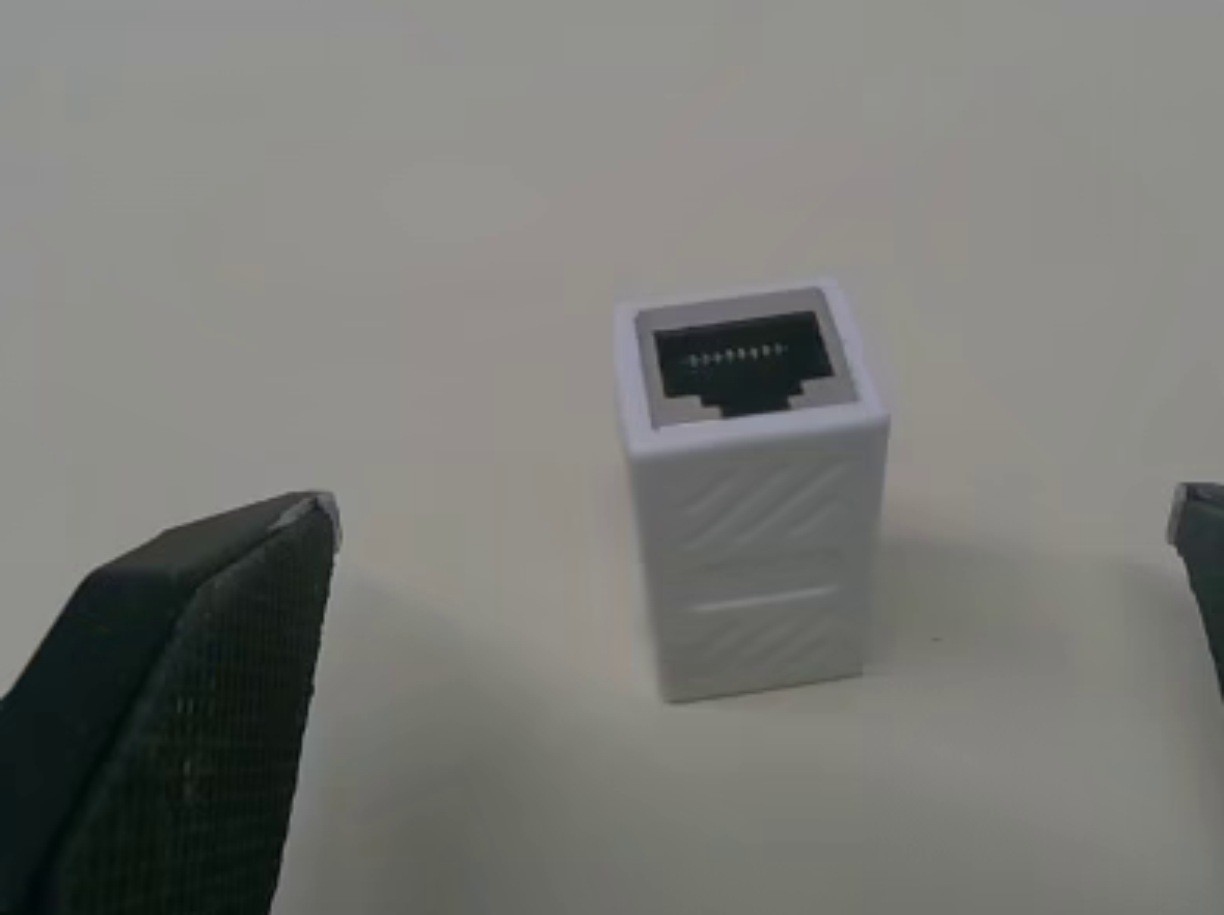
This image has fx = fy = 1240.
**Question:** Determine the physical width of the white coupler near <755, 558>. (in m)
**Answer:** 0.020 metres.

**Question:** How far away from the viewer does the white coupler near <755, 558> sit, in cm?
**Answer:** 10.2 centimetres.

